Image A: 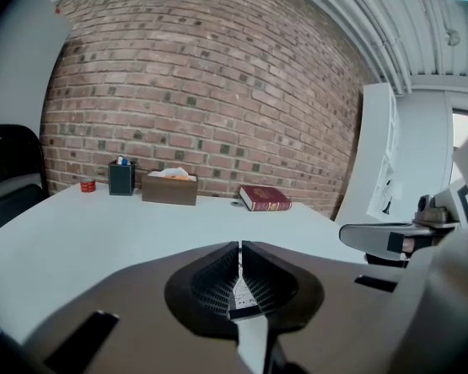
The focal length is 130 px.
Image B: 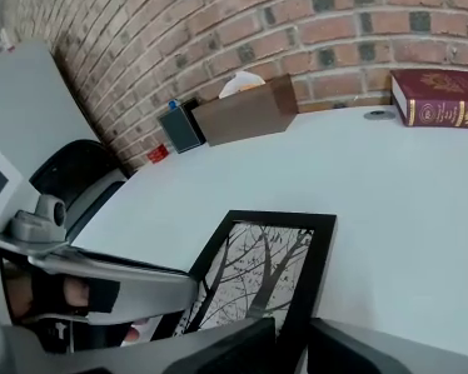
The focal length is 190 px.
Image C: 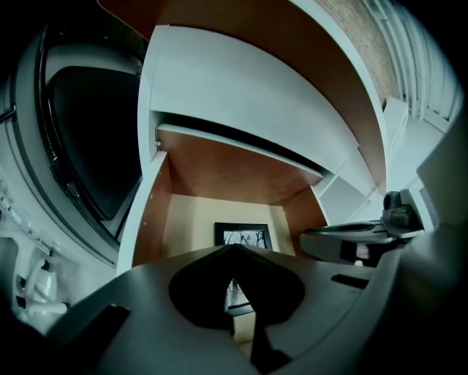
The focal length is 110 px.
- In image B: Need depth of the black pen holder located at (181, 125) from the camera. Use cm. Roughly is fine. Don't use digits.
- fifty-one centimetres
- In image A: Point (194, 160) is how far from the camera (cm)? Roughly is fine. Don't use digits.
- fifty-three centimetres
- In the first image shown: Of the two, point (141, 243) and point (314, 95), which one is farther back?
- point (314, 95)
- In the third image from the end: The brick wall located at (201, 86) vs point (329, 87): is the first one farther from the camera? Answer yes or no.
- no
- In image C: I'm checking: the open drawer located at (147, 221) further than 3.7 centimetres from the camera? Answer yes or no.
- yes
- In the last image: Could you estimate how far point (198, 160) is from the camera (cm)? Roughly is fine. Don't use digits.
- fourteen centimetres
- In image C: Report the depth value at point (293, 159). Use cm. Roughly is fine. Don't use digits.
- seventeen centimetres
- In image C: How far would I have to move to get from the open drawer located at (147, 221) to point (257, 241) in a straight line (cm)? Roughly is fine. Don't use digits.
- seventeen centimetres
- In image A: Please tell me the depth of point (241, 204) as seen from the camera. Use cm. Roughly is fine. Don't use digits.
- fifty-six centimetres
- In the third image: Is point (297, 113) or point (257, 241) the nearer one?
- point (297, 113)
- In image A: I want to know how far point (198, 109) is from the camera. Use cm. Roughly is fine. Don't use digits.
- forty-six centimetres
